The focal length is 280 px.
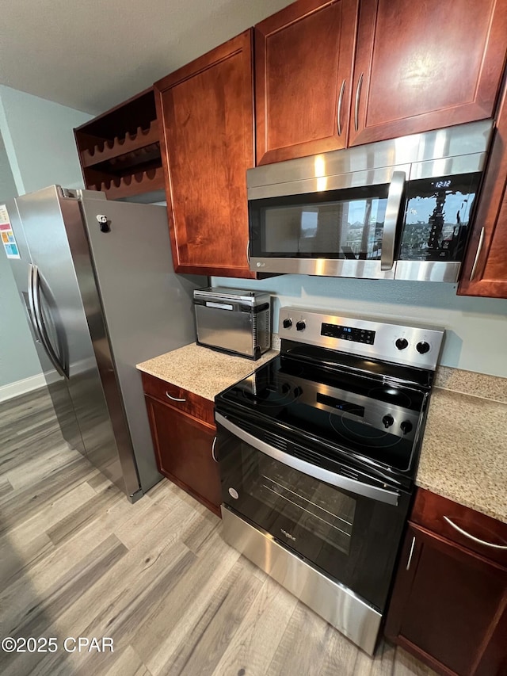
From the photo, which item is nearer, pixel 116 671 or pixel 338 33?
pixel 338 33

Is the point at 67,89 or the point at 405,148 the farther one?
the point at 67,89

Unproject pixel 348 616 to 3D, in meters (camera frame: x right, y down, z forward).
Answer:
(0.36, 1.05, 1.05)

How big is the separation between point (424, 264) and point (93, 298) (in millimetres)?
1375

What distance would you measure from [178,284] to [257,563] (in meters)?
1.54

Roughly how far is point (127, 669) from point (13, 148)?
9.48 ft

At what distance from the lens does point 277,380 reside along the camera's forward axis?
132cm

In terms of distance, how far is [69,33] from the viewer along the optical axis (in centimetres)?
129

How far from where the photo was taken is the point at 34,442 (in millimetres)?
2289

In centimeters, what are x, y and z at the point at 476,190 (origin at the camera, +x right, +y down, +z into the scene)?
(62, -41, 77)

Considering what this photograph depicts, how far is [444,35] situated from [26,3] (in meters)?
1.58

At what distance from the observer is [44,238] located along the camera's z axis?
1346 millimetres

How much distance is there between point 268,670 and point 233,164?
201 cm

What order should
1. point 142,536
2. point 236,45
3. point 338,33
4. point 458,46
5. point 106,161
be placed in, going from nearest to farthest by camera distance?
point 458,46
point 338,33
point 236,45
point 142,536
point 106,161

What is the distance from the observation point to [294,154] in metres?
1.02

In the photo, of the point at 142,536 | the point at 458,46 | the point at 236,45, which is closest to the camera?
the point at 458,46

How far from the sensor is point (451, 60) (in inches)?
29.1

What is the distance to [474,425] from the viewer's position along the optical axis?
0.99 metres

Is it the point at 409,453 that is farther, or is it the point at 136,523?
the point at 136,523

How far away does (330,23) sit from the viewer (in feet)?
2.85

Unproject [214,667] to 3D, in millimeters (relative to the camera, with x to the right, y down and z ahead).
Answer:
(-150, 1261, 1061)

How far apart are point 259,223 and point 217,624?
171 cm

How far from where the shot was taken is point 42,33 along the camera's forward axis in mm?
1281
